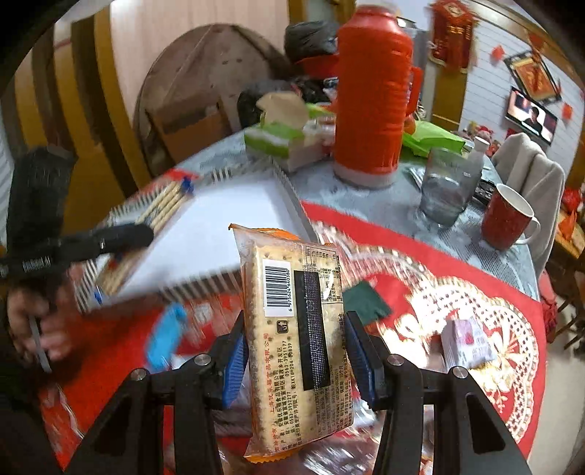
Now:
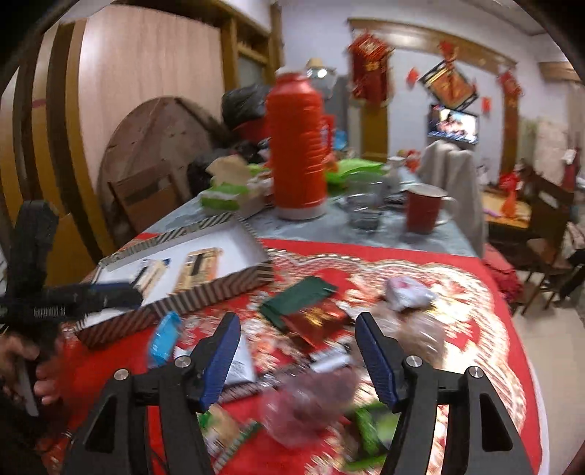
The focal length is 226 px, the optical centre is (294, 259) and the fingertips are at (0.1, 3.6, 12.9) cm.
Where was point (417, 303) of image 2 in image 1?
[472, 367]
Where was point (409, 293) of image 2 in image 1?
[470, 353]
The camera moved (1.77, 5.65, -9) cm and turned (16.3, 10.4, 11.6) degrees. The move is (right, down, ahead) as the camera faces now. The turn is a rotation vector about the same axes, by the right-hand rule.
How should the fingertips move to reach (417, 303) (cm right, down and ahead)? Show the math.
Match in image 1: (472, 367)
Lens distortion: too large to triangulate
Estimated depth ≈ 23.4 cm
Right of the camera ≈ 14.5 cm
Down from the camera ≈ 5.2 cm
Offset = (right, down, depth) − fingertips = (14.5, 5.2, 23.4) − (0.1, 3.6, 12.9) = (14.4, 1.6, 10.5) cm
Between the fingers? no
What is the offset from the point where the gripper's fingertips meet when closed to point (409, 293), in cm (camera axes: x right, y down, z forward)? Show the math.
Match in image 1: (470, 353)
Lens distortion: too large to triangulate
Estimated depth ≈ 23.8 cm
Right of the camera ≈ 13.5 cm
Down from the camera ≈ 4.0 cm
Offset = (right, down, depth) − fingertips = (13.5, 4.0, 23.8) − (0.1, 3.6, 12.9) = (13.4, 0.4, 10.9) cm
Between the fingers? no
